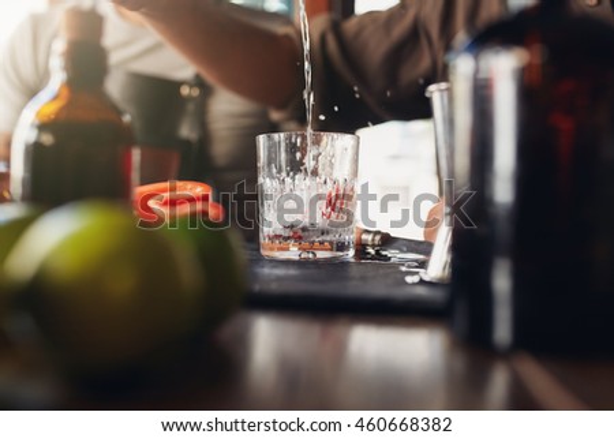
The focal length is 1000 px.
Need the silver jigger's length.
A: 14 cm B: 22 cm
A
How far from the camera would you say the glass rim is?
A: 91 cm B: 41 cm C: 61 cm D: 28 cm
A
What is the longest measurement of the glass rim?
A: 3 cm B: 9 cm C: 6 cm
B
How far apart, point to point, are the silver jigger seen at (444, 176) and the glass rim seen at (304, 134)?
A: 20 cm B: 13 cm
A
